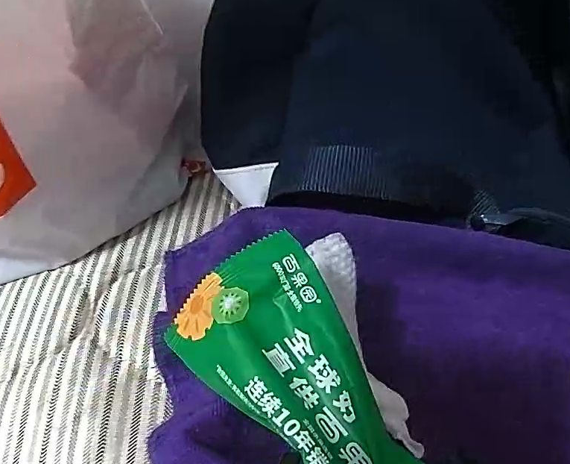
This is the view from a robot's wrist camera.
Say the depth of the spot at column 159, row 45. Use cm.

Around 26.2 centimetres.

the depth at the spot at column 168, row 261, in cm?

Around 27.2 centimetres.

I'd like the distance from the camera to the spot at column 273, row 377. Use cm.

Around 10.7 centimetres.

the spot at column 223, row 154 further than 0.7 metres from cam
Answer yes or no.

No.

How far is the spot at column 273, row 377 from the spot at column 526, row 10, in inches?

Around 11.1 inches.

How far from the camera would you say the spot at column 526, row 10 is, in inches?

Around 9.8 inches.

